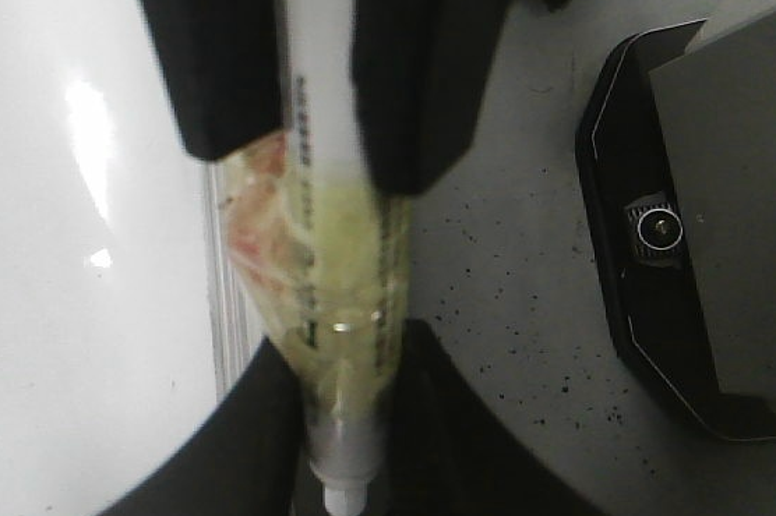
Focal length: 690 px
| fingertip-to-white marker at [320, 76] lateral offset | left: 0.003 meters |
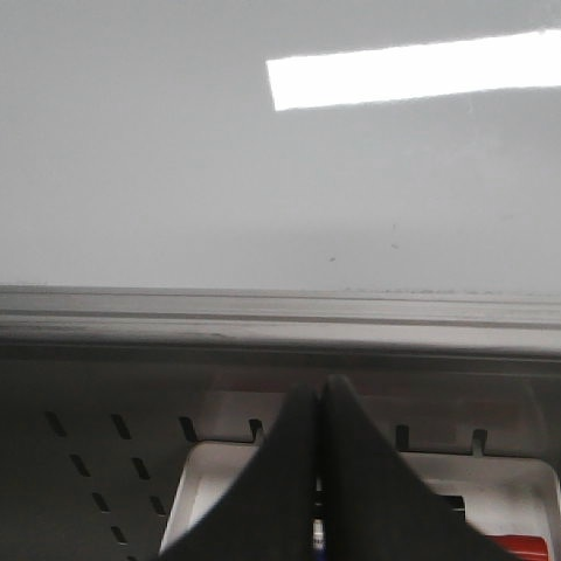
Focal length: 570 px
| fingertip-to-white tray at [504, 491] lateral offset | right: 0.102 meters |
